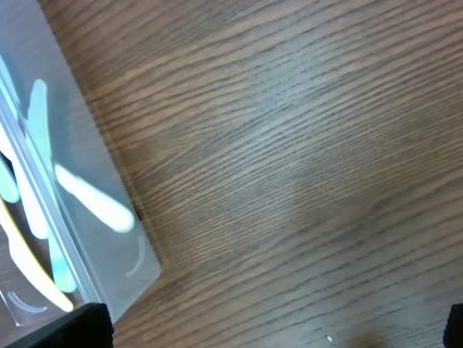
> Does the TCP fall short of the white plastic utensil at (x=38, y=277) after 0.34 m along its heading? Return JSON.
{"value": false}
> need to line the fingers up with the white plastic utensil at (x=38, y=277), which way, left or right? Return JSON.
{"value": "left"}
